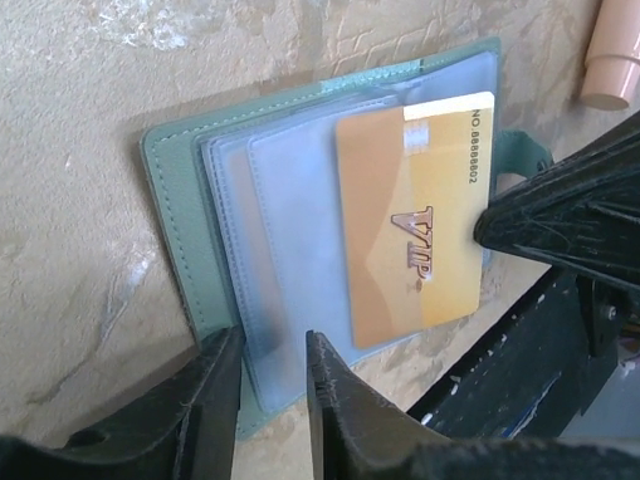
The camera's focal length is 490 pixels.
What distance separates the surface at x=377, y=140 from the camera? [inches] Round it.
around 6 inches
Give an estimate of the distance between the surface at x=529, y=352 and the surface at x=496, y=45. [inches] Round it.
around 7 inches
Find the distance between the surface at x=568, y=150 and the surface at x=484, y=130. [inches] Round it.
around 6 inches
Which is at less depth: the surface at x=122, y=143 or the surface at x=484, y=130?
the surface at x=122, y=143
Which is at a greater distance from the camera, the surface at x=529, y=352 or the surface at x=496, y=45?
the surface at x=529, y=352
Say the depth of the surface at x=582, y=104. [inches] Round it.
around 12 inches
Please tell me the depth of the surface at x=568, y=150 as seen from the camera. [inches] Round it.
around 11 inches
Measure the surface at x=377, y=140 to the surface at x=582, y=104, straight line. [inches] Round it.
around 8 inches
